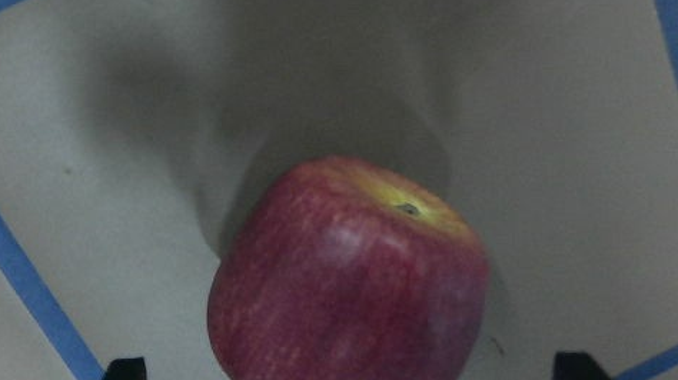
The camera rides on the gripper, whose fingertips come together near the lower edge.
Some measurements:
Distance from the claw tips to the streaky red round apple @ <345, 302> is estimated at 1.7cm.
